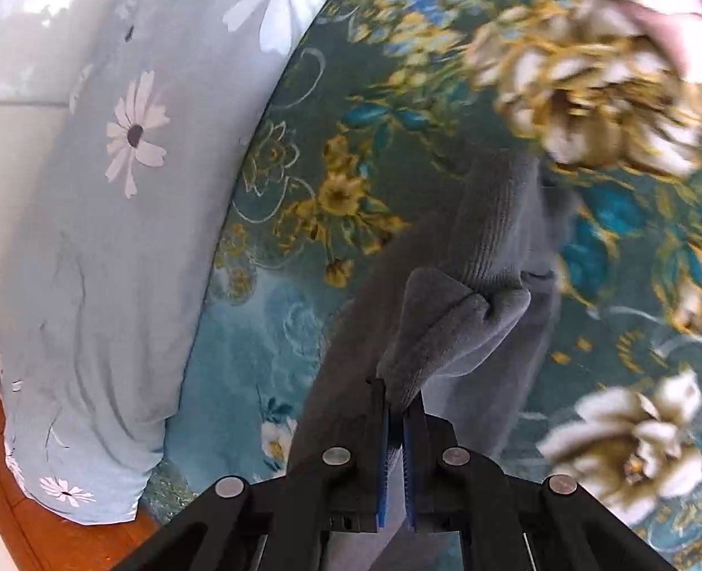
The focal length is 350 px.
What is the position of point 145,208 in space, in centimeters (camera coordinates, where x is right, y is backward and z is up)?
(-26.2, -37.3, 9.7)

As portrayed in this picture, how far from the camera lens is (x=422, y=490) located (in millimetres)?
69

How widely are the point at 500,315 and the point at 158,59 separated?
44.6 cm

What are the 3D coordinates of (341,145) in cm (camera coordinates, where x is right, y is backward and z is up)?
(-1.0, -27.1, 11.6)

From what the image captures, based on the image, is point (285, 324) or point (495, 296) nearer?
point (495, 296)

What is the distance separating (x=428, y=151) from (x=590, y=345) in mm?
184

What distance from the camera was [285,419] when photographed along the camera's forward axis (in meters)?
0.360

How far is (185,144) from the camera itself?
0.329 meters

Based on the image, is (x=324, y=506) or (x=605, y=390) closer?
(x=324, y=506)

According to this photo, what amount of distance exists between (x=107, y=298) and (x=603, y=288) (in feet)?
1.985

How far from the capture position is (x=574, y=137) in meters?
0.182

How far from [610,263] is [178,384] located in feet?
1.853

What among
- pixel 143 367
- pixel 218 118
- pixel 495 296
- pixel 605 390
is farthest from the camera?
pixel 143 367

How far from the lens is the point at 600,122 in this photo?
168 mm

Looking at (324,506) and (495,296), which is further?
(495,296)

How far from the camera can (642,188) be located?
164 millimetres

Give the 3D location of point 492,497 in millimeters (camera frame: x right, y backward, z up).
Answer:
(29, -59, -45)

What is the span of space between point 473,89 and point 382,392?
8.53 inches

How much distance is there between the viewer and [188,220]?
371 mm

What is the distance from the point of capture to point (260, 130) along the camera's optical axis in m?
0.314

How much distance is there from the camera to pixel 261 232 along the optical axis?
0.332m

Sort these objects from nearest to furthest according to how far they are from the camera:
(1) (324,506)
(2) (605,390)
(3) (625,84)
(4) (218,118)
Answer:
(1) (324,506), (3) (625,84), (2) (605,390), (4) (218,118)

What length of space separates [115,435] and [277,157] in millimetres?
648
